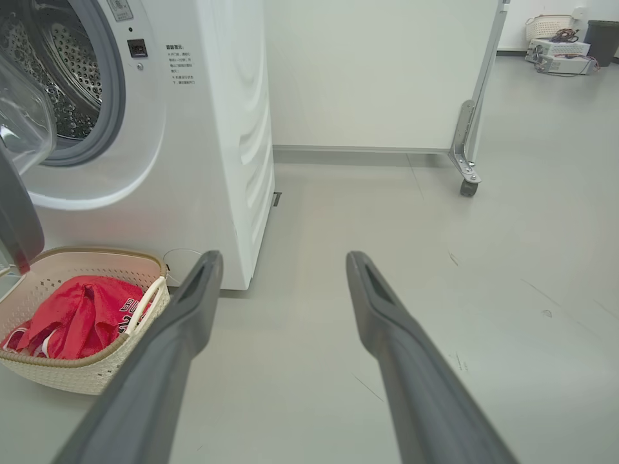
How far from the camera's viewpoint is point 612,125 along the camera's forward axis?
146.8 cm

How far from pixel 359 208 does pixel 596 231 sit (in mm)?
597

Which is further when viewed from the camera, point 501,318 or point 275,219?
point 275,219

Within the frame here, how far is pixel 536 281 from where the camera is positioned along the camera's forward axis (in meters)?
0.727

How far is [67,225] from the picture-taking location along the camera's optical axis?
538 millimetres

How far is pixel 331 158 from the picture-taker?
4.186 ft

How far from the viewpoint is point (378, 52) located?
0.991 metres

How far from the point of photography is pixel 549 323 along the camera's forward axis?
2.087 feet

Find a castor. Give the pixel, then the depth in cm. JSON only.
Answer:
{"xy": [465, 187], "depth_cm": 101.2}

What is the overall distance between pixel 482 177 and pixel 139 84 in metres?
1.053

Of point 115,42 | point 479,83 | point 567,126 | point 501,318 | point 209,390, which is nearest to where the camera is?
point 115,42

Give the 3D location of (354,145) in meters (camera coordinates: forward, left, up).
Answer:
(1.152, -0.151, 0.298)

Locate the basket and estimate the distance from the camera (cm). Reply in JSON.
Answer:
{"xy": [53, 374], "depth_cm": 40.7}

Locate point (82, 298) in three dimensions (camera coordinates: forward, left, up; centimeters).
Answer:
(50.0, 39.7, -11.4)

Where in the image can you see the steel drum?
(66,70)

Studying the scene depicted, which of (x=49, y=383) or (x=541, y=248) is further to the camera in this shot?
(x=541, y=248)

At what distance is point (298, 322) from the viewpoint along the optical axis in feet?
2.085

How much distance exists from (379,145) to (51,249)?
996 mm

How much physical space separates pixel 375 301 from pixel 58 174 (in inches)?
24.50

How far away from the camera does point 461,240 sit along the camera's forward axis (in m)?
0.848

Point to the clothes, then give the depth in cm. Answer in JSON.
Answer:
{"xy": [75, 319], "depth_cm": 47.3}
